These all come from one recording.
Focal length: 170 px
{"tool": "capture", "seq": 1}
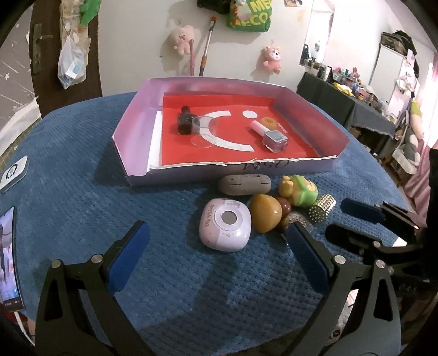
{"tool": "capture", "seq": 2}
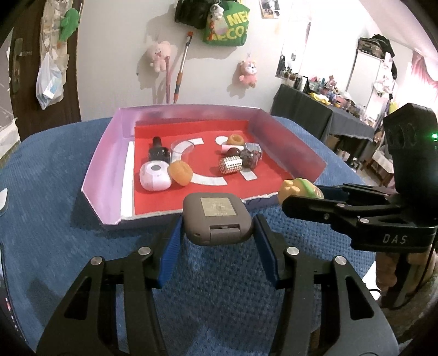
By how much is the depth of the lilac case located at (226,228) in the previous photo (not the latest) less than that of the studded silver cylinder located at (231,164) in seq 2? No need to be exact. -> 5 inches.
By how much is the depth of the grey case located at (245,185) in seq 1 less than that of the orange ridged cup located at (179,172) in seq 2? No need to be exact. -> 3 inches.
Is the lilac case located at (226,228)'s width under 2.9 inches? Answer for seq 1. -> Yes.
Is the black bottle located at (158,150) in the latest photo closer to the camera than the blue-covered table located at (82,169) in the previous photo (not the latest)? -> No.
